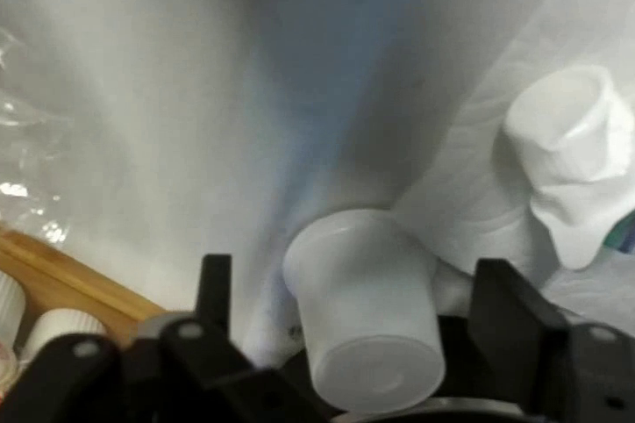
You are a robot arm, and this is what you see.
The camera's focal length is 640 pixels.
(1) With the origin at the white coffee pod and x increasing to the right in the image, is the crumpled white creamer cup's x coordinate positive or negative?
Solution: Positive
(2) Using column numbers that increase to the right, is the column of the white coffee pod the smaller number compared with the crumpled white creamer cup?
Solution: Yes
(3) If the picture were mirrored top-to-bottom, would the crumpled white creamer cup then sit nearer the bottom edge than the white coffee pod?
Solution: Yes
